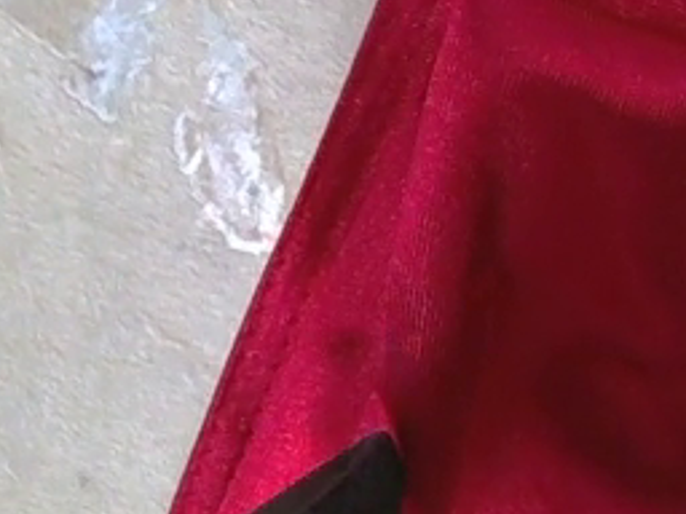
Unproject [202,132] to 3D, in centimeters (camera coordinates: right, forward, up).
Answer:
(-1.7, 16.3, 1.6)

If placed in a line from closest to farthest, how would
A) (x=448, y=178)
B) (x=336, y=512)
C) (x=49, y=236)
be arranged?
(x=336, y=512), (x=448, y=178), (x=49, y=236)

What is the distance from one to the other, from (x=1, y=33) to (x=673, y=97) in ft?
0.297

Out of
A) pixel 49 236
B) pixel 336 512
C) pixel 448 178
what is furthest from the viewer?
pixel 49 236

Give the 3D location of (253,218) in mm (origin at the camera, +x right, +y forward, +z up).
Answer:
(-11, 163, 5)

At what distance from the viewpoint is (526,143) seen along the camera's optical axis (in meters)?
0.142

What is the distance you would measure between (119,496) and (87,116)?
0.182ft

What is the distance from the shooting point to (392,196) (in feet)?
0.500

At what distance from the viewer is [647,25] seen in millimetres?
136

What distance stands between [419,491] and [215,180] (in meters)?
0.050

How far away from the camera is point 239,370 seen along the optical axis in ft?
0.557

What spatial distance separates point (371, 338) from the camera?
157 mm

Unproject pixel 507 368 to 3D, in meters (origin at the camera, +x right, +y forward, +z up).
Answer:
(0.021, 0.151, -0.015)

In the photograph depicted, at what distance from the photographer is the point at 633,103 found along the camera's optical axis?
13.5 centimetres

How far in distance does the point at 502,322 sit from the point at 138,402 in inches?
2.24

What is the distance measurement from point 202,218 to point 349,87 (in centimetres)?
2.8

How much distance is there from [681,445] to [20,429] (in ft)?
0.319

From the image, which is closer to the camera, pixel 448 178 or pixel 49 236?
pixel 448 178

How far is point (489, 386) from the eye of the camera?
15.3 centimetres

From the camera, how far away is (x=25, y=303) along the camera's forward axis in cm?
18.0

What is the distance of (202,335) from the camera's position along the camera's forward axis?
0.171m

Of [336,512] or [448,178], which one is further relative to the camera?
[448,178]

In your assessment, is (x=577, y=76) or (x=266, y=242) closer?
(x=577, y=76)
